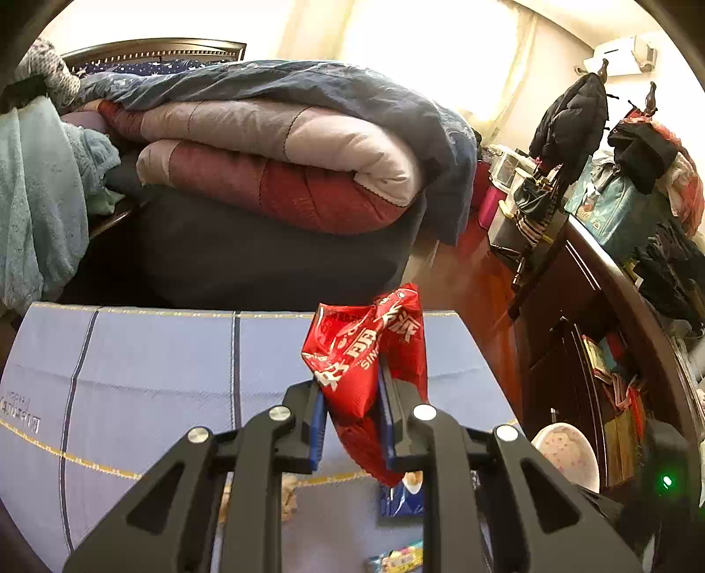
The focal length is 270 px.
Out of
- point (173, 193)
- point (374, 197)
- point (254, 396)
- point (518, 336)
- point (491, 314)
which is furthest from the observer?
point (491, 314)

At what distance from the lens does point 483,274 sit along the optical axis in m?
1.553

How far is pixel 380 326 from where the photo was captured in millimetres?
105

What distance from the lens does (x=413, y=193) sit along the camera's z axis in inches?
11.91

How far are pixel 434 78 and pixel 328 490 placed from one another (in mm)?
3046

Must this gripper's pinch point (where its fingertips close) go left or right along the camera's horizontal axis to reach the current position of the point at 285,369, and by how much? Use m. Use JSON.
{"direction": "left", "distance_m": 0.058}

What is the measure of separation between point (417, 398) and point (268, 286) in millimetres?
387

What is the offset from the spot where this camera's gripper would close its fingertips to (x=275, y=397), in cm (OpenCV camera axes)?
(-6.3, 5.0, 7.0)

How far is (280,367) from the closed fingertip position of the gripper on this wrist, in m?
0.115

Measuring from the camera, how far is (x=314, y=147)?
0.990 ft

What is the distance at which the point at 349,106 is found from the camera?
0.290 meters

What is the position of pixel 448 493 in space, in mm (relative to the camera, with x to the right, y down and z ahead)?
(21, 44, 45)

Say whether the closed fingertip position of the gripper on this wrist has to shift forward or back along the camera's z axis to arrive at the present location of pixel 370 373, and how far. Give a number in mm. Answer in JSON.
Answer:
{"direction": "back", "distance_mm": 37}

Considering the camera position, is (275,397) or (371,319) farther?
(275,397)

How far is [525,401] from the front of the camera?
33.25 inches

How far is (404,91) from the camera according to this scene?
0.276 m

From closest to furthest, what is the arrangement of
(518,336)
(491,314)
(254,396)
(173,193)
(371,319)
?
1. (371,319)
2. (254,396)
3. (173,193)
4. (518,336)
5. (491,314)

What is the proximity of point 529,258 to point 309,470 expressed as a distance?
1908 mm

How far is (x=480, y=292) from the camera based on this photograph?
138.3cm

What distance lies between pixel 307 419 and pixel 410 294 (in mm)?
67

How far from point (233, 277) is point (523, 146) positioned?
115.30 inches

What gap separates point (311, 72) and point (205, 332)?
370 millimetres

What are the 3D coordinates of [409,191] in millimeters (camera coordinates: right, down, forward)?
(65, -118, 298)

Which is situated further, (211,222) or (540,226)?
(540,226)

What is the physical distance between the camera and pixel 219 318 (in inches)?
9.40

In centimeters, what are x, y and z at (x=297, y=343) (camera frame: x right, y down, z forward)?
(-5.3, 4.7, 24.6)

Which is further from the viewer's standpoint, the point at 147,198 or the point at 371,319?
the point at 147,198
